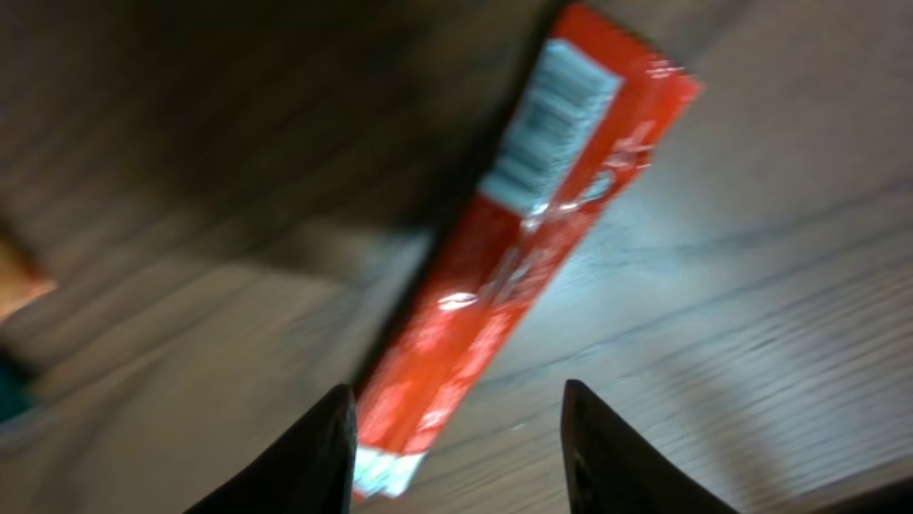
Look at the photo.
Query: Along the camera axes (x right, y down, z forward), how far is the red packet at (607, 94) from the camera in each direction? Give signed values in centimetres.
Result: (3.1, -3.2, 9.2)
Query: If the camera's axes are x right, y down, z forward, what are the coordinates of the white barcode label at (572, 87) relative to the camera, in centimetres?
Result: (2.4, -3.3, 9.2)
